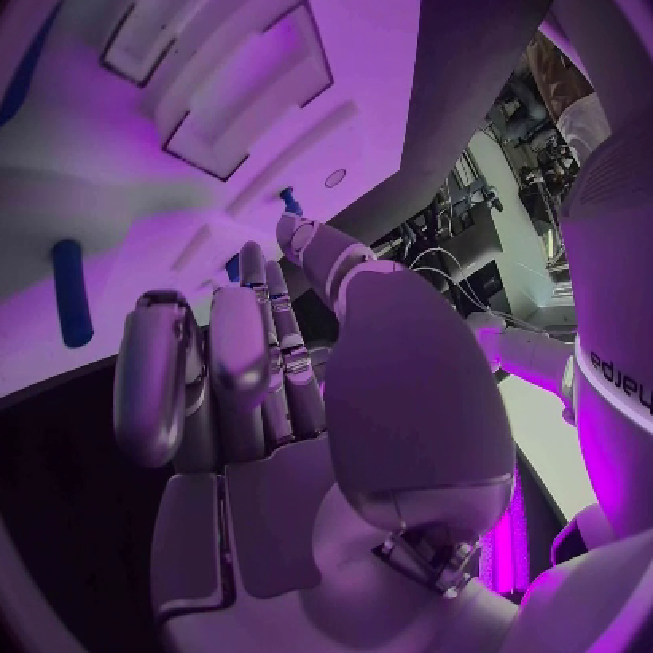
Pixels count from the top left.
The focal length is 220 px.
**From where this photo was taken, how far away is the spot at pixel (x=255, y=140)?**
0.081 m

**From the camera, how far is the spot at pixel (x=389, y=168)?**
0.224 m

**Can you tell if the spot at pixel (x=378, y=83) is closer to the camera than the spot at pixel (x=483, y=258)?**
yes

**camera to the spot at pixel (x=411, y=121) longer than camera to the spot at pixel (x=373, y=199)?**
no

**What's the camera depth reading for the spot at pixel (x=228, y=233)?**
0.163 m

